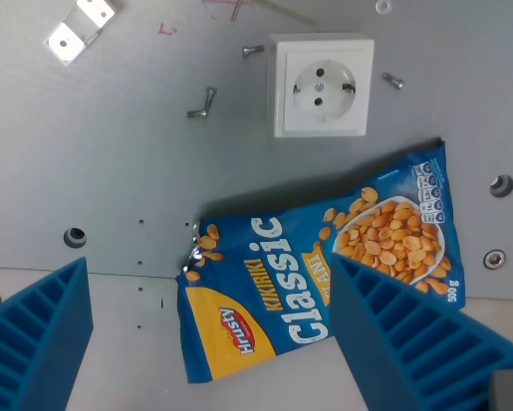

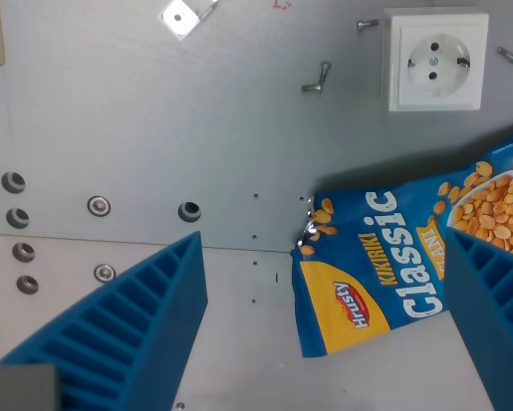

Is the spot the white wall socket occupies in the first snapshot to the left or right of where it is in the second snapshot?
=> left
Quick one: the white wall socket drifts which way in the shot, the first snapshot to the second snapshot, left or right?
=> right
